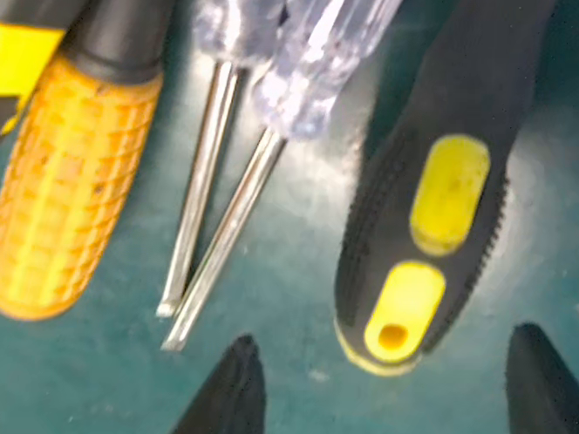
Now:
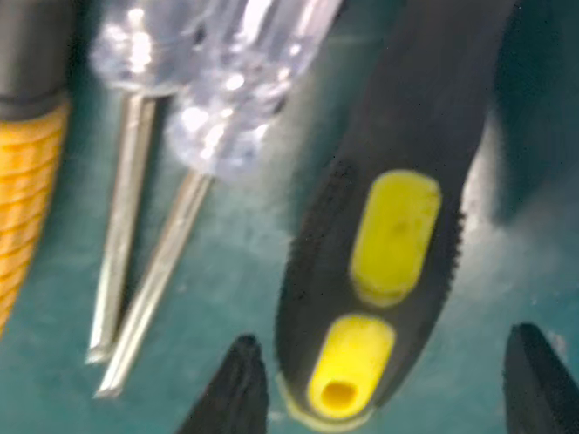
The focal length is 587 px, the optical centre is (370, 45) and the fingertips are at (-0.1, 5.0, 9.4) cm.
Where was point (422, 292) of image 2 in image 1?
[471, 245]
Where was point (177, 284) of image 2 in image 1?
[241, 246]
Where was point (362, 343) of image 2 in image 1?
[417, 289]
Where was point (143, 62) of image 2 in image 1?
[235, 36]
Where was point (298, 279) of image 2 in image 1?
[359, 232]
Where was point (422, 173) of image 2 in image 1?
[475, 138]
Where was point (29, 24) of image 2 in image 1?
[142, 2]
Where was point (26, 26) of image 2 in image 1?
[140, 3]
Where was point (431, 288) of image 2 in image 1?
[478, 242]
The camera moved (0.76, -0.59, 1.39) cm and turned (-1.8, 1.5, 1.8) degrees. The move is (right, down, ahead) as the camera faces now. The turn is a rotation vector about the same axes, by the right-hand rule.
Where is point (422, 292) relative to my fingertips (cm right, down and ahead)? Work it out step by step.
In image 1: (471, 245)
Lens distortion: small
Without the rotation = (471, 245) rotated by (1.8, -1.5, -1.8) degrees = (460, 221)
Parallax in y = 221 − 292 = -71 px
Pixels from centre = 221 − 45 = 176 px
Depth = (focal length × move down − pixels from centre × move ahead) ÷ parallax = (587 × (-0.59) − 176 × 1.39) ÷ (-71) = (-346.33 − 244.64) ÷ (-71) = -590.97 ÷ (-71) = 8.3 cm
Right of the camera ≈ 0.7 cm
Down from the camera ≈ 3.3 cm
From the fingertips = (right, down, depth) − fingertips = (0.7, 3.3, 8.3) − (-0.1, 5.0, 9.4) = (0.8, -1.7, -1.1) cm
Is that point where the fingertips would close? no
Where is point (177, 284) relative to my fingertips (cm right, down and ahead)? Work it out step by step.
In image 1: (241, 246)
Lens distortion: small
Without the rotation = (241, 246) rotated by (1.8, -1.5, -1.8) degrees = (232, 231)
Parallax in x = 232 − 177 = 55 px
Pixels from centre = 232 − 370 = -138 px
Depth = (focal length × move right − pixels from centre × move ahead) ÷ parallax = (587 × 0.76 − (-138) × 1.39) ÷ 55 = (446.12 − (-191.82)) ÷ 55 = 637.94 ÷ 55 = 11.6 cm
Right of the camera ≈ -3.8 cm
Down from the camera ≈ 4.4 cm
From the fingertips = (right, down, depth) − fingertips = (-3.8, 4.4, 11.6) − (-0.1, 5.0, 9.4) = (-3.7, -0.6, 2.2) cm
Is that point where the fingertips would close? no
